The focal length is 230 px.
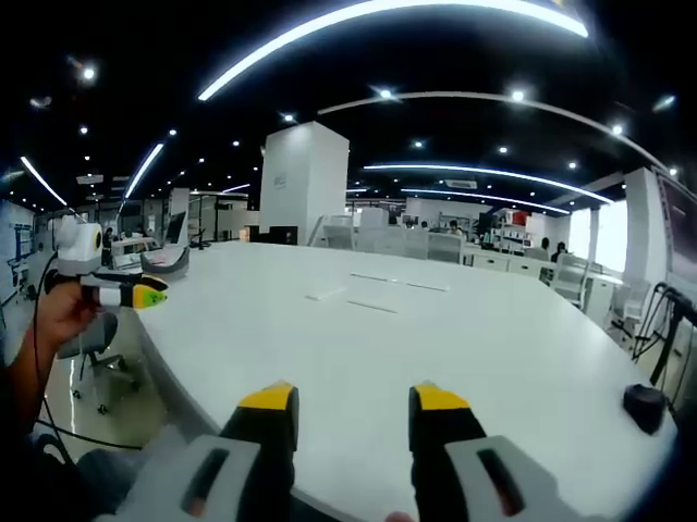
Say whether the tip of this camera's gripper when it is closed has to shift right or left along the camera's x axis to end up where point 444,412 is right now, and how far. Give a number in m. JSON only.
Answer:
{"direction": "right", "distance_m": 0.027}

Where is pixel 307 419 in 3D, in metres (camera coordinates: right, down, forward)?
(-0.035, 0.116, 0.161)

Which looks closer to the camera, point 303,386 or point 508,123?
point 303,386

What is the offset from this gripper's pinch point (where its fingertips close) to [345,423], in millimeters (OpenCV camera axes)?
(-15, 63, 32)

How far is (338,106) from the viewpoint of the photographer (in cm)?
251.8

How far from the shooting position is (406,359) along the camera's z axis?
0.261 m

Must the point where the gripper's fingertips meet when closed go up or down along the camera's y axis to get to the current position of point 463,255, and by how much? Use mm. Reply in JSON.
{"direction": "up", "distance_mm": 305}

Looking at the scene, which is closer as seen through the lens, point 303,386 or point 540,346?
point 303,386

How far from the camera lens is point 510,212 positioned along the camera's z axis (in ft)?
15.900

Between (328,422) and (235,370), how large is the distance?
0.119 m

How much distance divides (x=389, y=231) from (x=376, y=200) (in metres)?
4.027

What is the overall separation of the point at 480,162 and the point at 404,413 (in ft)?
17.702

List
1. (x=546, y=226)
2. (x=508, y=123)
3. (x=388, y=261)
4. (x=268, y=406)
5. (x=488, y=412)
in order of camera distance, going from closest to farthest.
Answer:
(x=268, y=406) → (x=488, y=412) → (x=388, y=261) → (x=508, y=123) → (x=546, y=226)

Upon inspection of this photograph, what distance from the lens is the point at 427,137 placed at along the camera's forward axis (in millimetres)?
3499

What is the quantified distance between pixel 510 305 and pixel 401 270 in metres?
0.441

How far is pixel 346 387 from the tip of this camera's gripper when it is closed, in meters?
0.096

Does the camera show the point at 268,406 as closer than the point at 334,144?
Yes

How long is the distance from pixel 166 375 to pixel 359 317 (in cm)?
30.9

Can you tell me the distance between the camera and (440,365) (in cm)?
24.6

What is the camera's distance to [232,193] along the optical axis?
548.5 centimetres

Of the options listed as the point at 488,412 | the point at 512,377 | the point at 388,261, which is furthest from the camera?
the point at 388,261

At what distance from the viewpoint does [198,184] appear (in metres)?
5.386

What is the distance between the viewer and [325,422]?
15.9 centimetres

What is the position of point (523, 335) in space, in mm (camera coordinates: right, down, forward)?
(304, 102, 312)

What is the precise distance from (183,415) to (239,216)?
20.956ft

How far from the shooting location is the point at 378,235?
4.794 feet

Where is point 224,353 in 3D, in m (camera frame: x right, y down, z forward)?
(-0.151, 0.092, 0.237)
